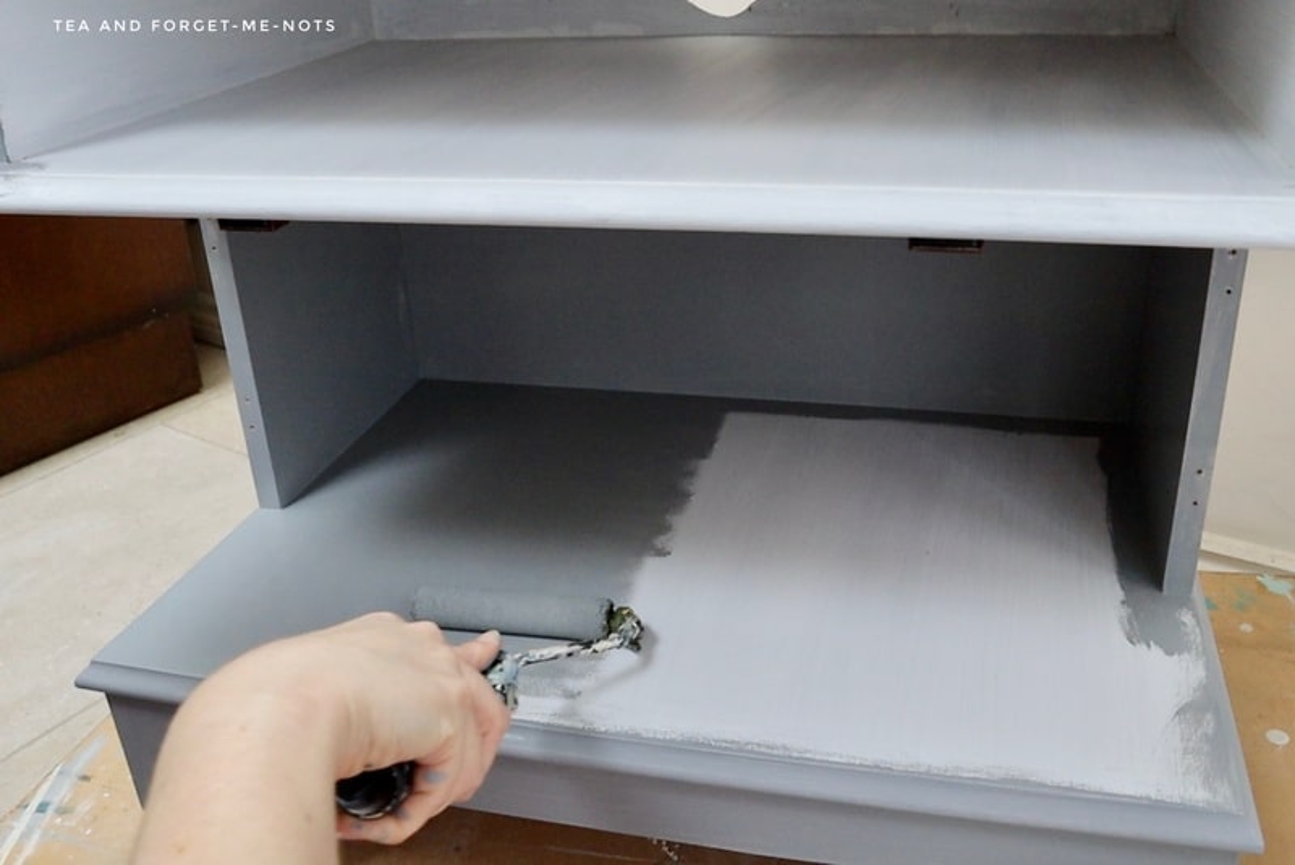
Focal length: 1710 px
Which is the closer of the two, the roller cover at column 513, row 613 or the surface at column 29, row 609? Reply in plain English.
The roller cover at column 513, row 613 is nearer.
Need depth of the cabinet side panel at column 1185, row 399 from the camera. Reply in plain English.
It's 89.6 cm away.
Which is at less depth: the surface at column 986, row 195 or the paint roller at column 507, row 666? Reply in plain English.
The surface at column 986, row 195, it seems.
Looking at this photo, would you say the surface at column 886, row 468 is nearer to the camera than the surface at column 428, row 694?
no
